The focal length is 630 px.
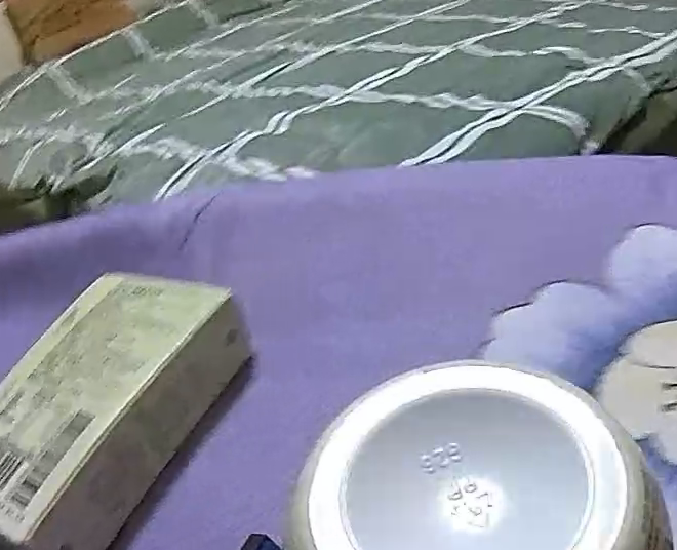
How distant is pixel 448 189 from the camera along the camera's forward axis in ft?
0.92

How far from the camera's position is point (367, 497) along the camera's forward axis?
0.10 metres

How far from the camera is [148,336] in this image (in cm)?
21.6

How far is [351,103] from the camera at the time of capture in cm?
99.5

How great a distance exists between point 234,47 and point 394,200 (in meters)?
1.58

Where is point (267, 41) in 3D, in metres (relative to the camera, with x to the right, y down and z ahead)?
(-0.219, -0.647, 1.666)

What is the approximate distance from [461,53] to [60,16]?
1.60 meters

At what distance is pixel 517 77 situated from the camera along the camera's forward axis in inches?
37.09

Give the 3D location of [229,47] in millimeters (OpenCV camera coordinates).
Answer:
(-331, -649, 1707)

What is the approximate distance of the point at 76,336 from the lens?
229 mm

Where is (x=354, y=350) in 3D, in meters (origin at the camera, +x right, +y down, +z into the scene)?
(0.006, 0.027, 0.226)

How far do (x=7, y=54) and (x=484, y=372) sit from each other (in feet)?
7.89

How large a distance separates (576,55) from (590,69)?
0.300ft

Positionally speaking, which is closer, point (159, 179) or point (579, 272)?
point (579, 272)

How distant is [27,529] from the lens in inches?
6.14

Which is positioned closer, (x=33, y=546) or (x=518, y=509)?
(x=518, y=509)

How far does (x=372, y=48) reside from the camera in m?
1.33

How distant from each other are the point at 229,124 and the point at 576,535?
1028mm

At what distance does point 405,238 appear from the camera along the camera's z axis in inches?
10.37

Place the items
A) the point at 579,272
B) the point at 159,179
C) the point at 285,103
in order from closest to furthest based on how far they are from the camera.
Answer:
1. the point at 579,272
2. the point at 159,179
3. the point at 285,103

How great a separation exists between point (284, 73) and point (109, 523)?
1.22 metres

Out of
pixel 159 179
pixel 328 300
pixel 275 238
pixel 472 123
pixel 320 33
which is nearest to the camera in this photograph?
pixel 328 300
